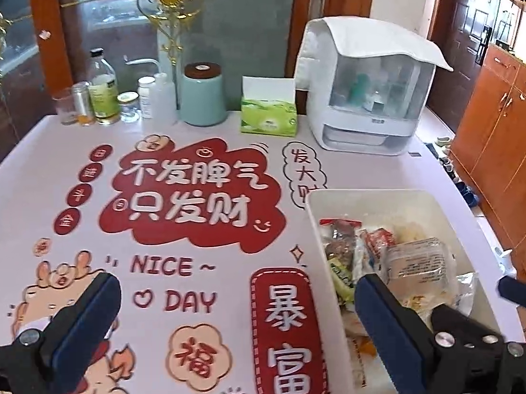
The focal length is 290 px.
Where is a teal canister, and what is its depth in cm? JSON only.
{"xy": [202, 91], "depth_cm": 62.4}
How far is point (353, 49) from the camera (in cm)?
45.0
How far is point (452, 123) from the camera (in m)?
2.298
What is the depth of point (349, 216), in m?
0.451
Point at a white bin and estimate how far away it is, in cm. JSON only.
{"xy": [390, 208], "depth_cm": 44.5}
